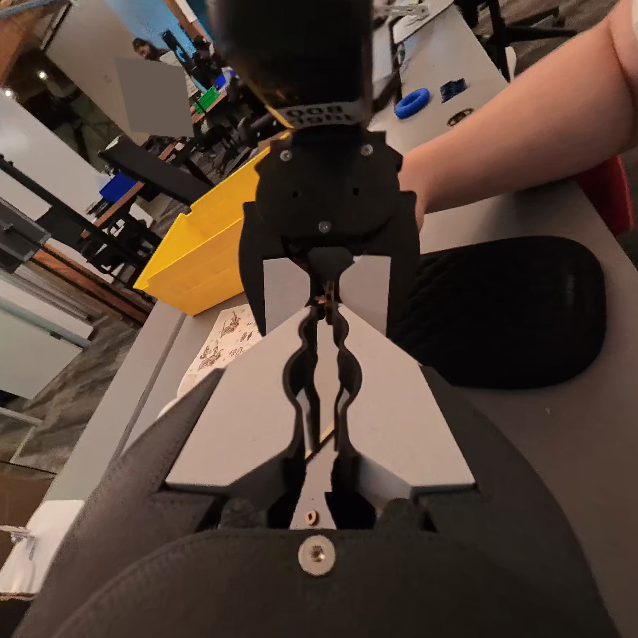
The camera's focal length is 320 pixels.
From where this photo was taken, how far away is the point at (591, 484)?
about 15.1 centimeters
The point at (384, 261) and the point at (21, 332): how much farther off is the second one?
about 328.7 centimeters
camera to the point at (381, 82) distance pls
about 74.8 centimeters
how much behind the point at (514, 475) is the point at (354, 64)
about 3.2 centimeters
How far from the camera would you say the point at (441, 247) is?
about 31.5 centimeters
